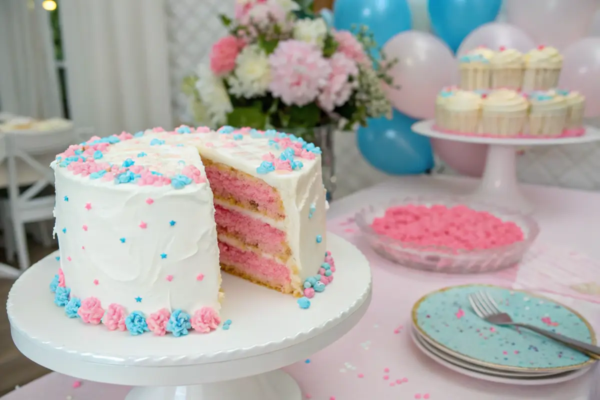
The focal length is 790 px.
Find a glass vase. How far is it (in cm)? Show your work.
Position in the image: (326, 151)
Edges: (311, 128), (332, 197)
Apparent size = sqrt((332 - 311)^2 + (197 - 128)^2) = 72 px
Actual size: about 13.4 cm
Depth = focal length * actual size / apparent size = 790 * 13.4 / 72 = 147.0 cm
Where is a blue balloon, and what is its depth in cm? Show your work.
Position in the image: (395, 146)
Edges: (358, 129), (432, 162)
Apparent size = sqrt((432 - 358)^2 + (162 - 129)^2) = 81 px
Actual size: about 17.9 cm
Depth = focal length * actual size / apparent size = 790 * 17.9 / 81 = 174.6 cm
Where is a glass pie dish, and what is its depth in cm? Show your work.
Position in the image: (441, 252)
Edges: (362, 234), (530, 245)
Apparent size = sqrt((530 - 362)^2 + (245 - 234)^2) = 168 px
Actual size: about 26.8 cm
Depth = focal length * actual size / apparent size = 790 * 26.8 / 168 = 126.0 cm
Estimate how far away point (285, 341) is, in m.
0.905
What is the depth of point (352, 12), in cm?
167.0
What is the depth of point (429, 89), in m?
1.620
